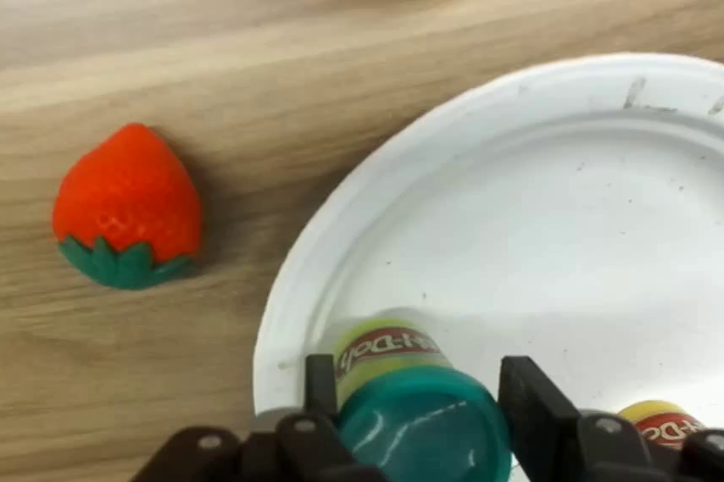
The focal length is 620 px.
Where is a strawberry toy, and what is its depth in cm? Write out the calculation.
Pixel: (125, 214)
Edges: (84, 156), (173, 277)
Apparent size = sqrt((173 - 84)**2 + (277 - 156)**2) = 150 px
True size ~ 4.3 cm
Depth = focal length * true size / apparent size = 620 * 4.3 / 150 = 17.8 cm
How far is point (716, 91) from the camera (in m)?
0.176
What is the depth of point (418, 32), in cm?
19.1
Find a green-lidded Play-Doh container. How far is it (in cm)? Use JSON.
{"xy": [423, 426], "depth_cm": 15.8}
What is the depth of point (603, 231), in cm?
21.3
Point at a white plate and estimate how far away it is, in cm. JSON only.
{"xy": [596, 214], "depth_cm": 21.0}
